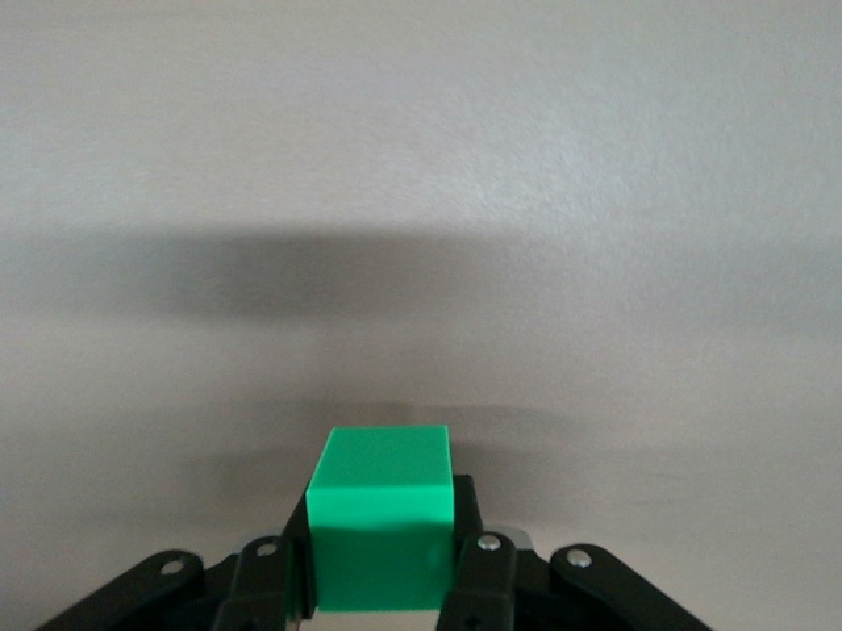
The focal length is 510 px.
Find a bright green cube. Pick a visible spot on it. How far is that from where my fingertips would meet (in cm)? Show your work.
Where the fingertips would meet: pixel (390, 502), depth ≈ 16.4 cm
Bright green cube: pixel (382, 485), depth ≈ 12.1 cm
Ahead = object depth - fingertip depth = 12.1 - 16.4 = -4.3 cm
Right of the fingertips ≈ 0.1 cm
Down from the fingertips ≈ -2.0 cm
Straight-line distance = √(ahead² + right² + down²) = √((-4.3)² + 0.1² + (-2.0)²) = 4.7 cm
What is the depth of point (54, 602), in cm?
19.7
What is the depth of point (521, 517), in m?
0.188
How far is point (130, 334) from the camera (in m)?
0.177
